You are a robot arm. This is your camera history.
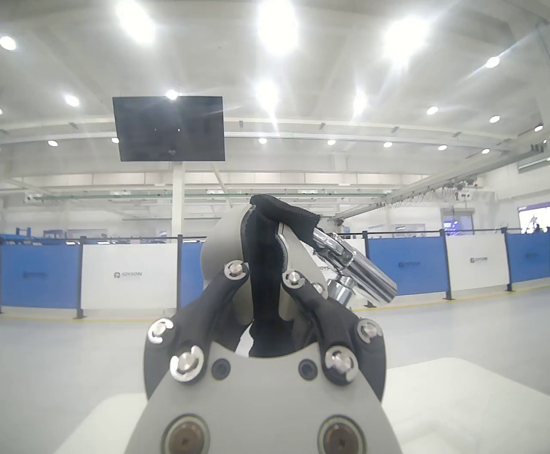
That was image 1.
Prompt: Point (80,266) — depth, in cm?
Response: 291

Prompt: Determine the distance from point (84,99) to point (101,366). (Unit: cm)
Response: 485

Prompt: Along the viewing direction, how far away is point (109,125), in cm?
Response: 422

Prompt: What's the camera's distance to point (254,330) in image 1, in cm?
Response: 11

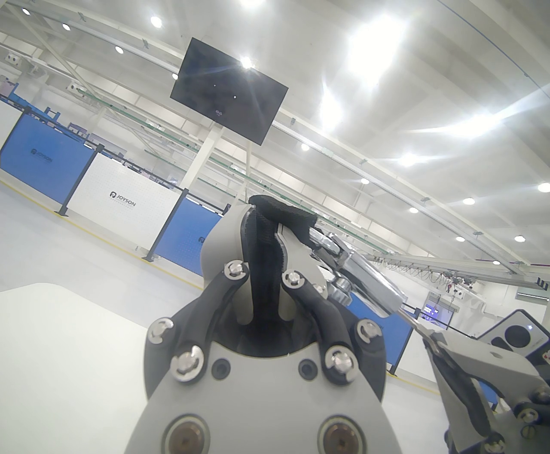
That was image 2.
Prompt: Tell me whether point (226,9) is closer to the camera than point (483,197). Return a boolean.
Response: True

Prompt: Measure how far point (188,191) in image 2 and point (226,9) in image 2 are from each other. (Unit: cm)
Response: 327

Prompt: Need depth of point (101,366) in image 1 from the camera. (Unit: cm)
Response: 165

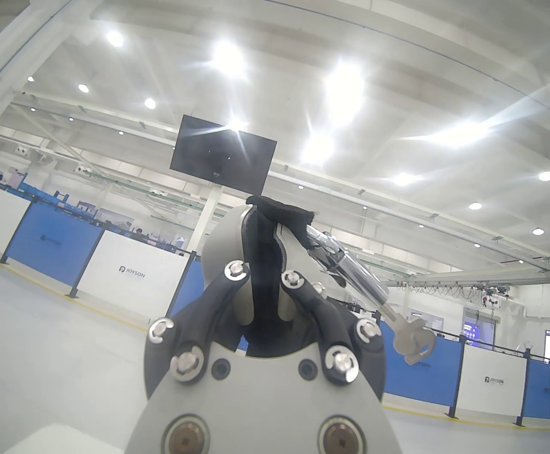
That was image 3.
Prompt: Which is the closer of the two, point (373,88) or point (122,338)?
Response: point (122,338)

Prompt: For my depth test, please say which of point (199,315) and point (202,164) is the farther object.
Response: point (202,164)

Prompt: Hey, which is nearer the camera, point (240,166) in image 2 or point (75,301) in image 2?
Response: point (75,301) in image 2

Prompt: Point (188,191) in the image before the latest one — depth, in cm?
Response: 321

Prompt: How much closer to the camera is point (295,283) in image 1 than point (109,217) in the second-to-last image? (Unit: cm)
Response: 290

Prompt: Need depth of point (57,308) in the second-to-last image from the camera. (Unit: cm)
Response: 43

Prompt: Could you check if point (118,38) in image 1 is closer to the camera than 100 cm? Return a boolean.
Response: False

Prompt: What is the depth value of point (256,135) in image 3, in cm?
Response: 353

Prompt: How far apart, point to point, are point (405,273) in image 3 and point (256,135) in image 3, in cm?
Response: 548

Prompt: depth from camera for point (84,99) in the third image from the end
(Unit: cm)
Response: 382

